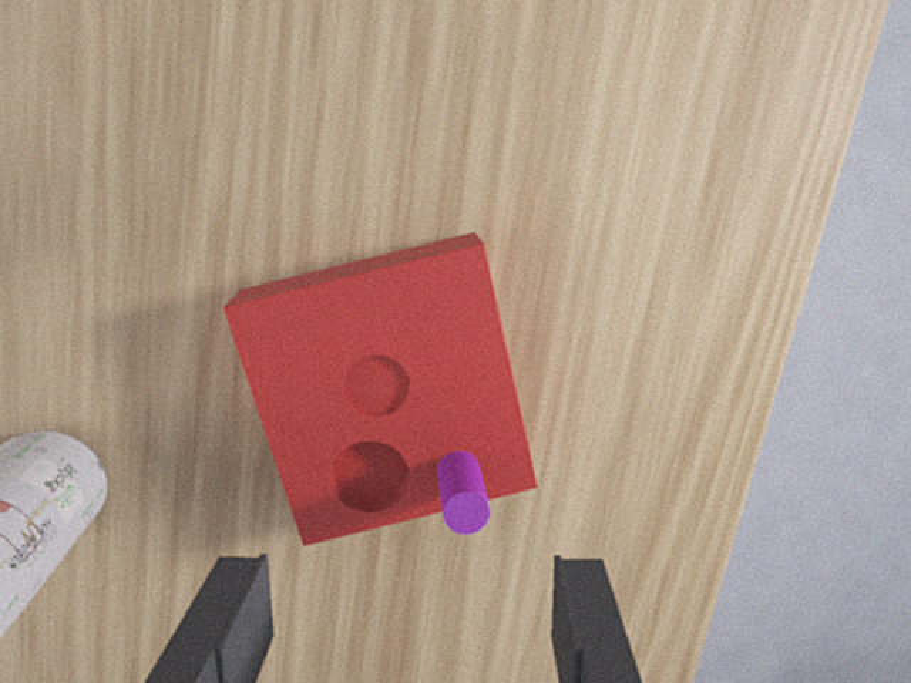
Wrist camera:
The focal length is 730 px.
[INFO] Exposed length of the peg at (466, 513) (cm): 4 cm
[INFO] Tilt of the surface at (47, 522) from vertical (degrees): 0°
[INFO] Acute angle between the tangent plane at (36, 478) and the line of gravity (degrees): 0°
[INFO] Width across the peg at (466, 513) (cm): 2 cm
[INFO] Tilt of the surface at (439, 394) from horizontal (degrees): 0°
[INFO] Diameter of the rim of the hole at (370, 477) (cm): 4 cm
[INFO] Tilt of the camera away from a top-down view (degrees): 17°
